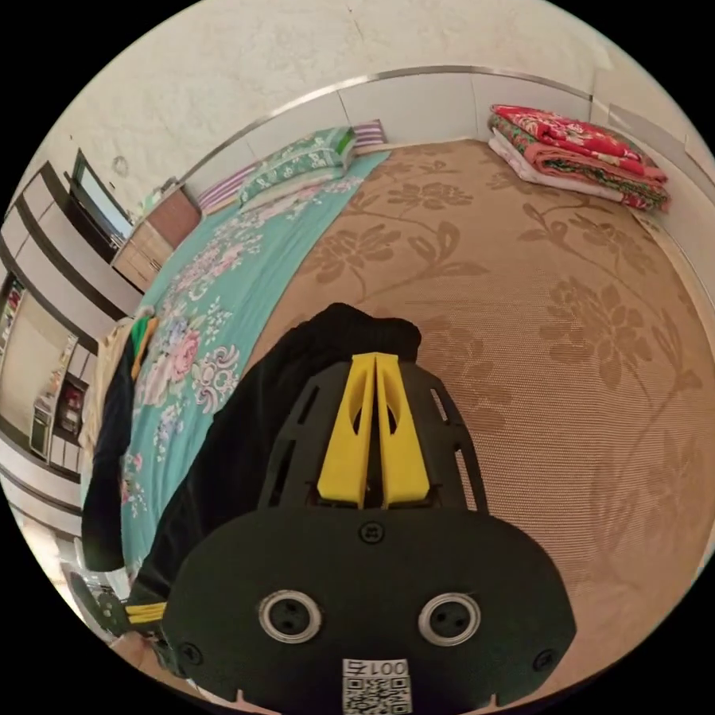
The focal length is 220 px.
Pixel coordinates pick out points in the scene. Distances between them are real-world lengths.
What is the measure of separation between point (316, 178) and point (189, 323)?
0.566 m

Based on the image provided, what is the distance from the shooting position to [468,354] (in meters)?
0.202

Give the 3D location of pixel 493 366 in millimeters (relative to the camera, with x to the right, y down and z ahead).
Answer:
(129, 8, 188)

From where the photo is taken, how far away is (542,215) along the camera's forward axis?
0.831 ft

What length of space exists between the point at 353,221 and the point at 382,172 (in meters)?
0.292

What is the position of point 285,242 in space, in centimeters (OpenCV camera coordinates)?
(-15.7, -24.6, 42.9)

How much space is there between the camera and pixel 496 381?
0.592 ft

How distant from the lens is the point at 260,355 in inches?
11.46

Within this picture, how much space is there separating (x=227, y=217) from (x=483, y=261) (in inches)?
40.95

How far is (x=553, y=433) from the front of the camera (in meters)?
0.139

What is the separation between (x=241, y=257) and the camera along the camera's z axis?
47.2cm

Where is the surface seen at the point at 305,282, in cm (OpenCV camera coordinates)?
(-8.2, -11.7, 33.5)

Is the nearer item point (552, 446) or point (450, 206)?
point (552, 446)

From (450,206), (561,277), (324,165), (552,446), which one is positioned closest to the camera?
(552,446)

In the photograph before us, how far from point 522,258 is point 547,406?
0.661 ft

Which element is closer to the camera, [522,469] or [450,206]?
[522,469]

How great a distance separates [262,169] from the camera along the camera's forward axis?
58.1cm

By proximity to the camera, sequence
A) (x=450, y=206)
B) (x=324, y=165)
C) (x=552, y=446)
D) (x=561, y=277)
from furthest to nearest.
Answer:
1. (x=324, y=165)
2. (x=450, y=206)
3. (x=561, y=277)
4. (x=552, y=446)

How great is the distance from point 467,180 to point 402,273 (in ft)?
1.130

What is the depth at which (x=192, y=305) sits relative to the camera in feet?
1.487

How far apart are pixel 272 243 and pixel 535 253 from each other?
50.3 centimetres

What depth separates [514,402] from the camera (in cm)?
16.6

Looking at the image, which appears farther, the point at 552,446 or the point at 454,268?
the point at 454,268
